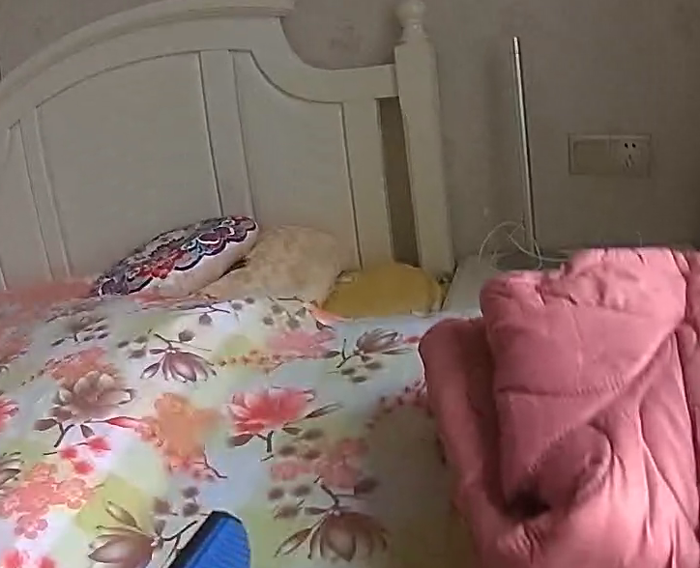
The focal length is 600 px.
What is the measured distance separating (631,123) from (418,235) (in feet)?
1.71

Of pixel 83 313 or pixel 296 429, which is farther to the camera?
pixel 83 313

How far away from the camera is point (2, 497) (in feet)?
1.24

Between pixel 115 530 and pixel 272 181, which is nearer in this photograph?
pixel 115 530

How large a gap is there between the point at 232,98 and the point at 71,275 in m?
0.71

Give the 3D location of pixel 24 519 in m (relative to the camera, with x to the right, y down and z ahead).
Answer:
(-0.244, 0.154, 0.360)

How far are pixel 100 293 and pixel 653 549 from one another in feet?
3.63

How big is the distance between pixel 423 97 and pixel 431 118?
0.05 meters

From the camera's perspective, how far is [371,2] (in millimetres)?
1198

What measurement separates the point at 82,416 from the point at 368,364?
0.880ft

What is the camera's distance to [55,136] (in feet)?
4.85

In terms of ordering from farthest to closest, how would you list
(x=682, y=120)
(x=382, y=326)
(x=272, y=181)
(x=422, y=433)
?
(x=272, y=181)
(x=682, y=120)
(x=382, y=326)
(x=422, y=433)

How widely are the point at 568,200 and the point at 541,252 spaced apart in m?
0.13

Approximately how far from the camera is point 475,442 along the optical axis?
266mm

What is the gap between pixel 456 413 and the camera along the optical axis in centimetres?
29.5

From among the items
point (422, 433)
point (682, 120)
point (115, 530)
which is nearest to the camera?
point (115, 530)

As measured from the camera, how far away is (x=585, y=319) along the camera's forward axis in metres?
0.30

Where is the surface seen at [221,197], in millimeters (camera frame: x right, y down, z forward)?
(-310, -207, 1398)

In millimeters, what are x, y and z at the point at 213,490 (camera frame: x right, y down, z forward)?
(-106, 147, 416)

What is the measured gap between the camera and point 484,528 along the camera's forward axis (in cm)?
21.1

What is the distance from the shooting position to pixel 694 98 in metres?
1.07

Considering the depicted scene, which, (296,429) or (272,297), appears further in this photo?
(272,297)

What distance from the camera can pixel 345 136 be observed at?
127.8cm
